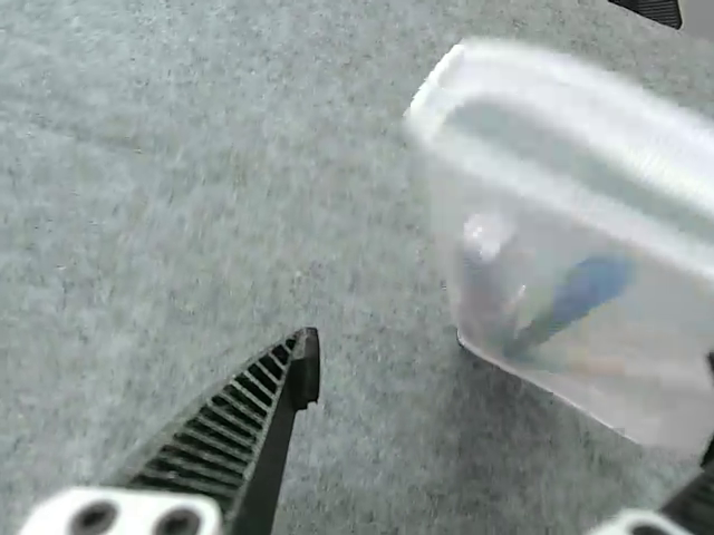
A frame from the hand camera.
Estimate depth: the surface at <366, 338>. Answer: 30 cm
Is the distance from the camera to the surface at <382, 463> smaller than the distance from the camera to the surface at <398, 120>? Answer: Yes
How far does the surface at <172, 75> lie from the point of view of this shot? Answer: 33 cm
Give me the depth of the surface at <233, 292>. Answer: 29 cm
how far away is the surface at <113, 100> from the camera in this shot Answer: 31 cm
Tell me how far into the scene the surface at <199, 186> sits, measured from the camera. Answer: 30 cm
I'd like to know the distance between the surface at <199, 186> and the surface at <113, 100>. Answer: 8 cm
